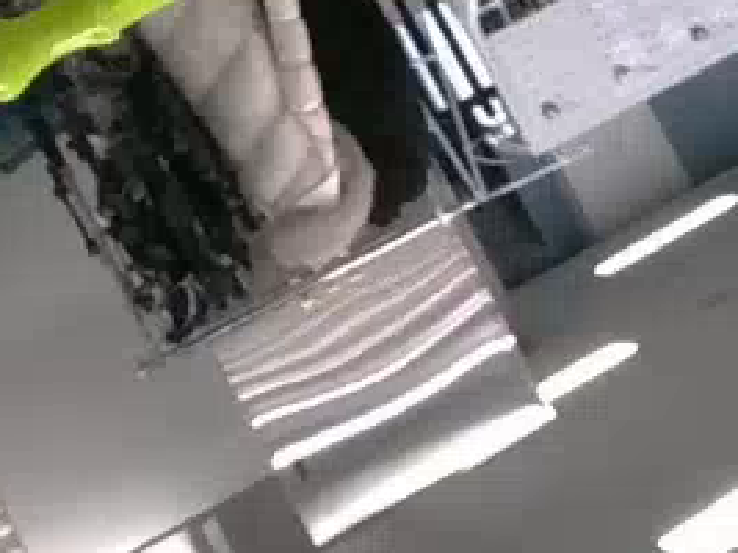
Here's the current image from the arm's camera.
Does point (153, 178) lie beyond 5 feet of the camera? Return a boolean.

True

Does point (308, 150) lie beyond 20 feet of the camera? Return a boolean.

False

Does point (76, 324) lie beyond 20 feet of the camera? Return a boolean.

False

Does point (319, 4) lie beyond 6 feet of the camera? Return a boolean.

True

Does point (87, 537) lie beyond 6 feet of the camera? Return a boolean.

True

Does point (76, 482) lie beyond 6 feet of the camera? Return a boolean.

True

